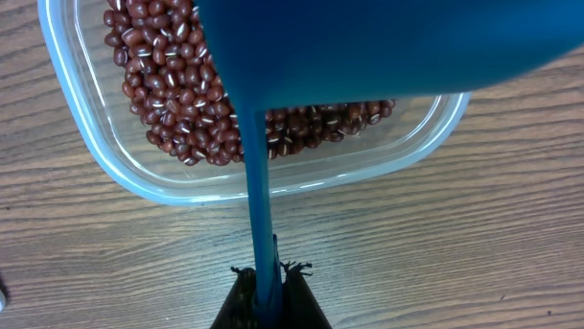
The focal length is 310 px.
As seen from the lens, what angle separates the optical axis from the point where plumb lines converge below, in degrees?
17
